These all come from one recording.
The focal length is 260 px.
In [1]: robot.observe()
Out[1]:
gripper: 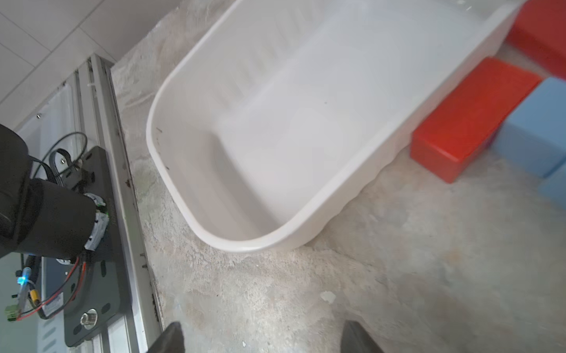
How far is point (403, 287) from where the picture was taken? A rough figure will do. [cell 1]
16 centimetres
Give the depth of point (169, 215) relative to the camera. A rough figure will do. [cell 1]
25 centimetres
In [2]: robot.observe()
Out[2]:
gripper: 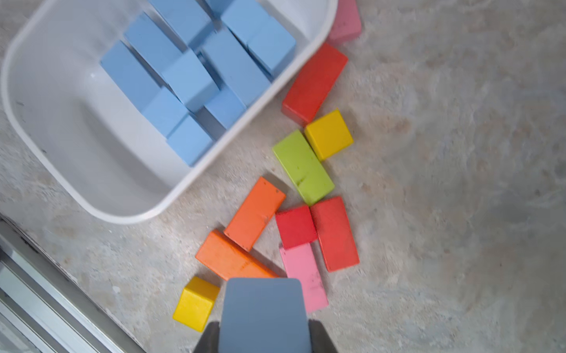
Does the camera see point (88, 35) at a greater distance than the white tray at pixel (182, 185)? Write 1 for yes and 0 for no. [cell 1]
1
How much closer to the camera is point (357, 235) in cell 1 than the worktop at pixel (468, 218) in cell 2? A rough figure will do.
8 centimetres
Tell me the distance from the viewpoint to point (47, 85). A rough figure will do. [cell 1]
45 centimetres
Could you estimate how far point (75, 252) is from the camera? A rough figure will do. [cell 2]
25 centimetres
